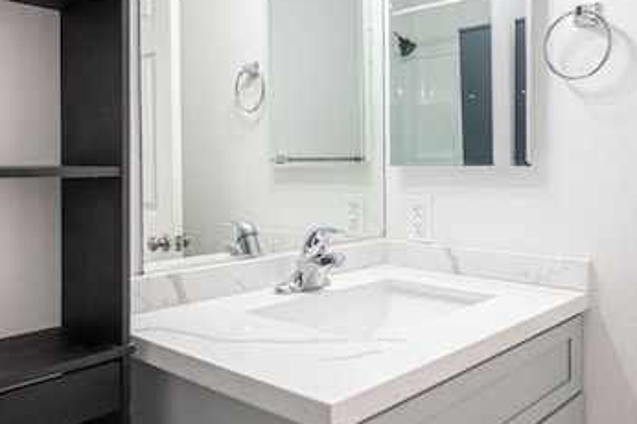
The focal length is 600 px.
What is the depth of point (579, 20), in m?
1.45
